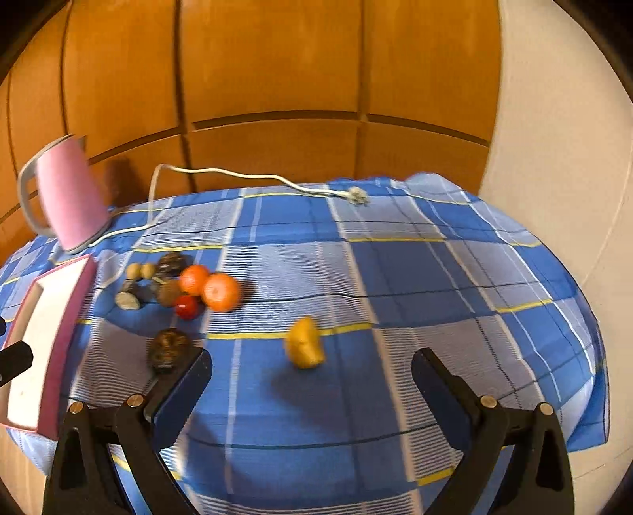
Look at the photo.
Measured from the camera, the closer of pixel (x=389, y=318) and pixel (x=446, y=113) is pixel (x=389, y=318).
As far as I can tell, pixel (x=479, y=106) is 40 centimeters from the camera.
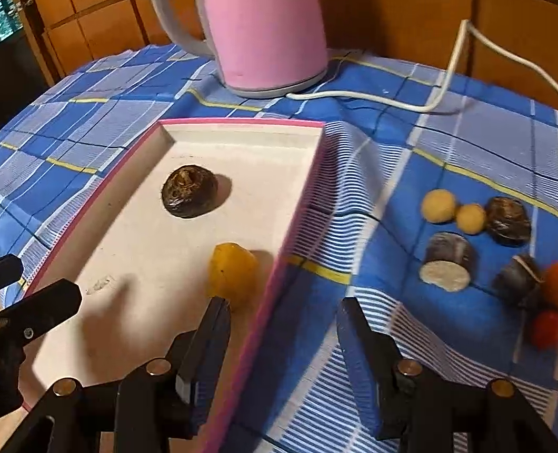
Measured from the camera, the closer of pixel (x=32, y=70) and pixel (x=345, y=231) is pixel (x=345, y=231).
As far as I can tell, pixel (x=138, y=313) is 21 centimeters from the camera.
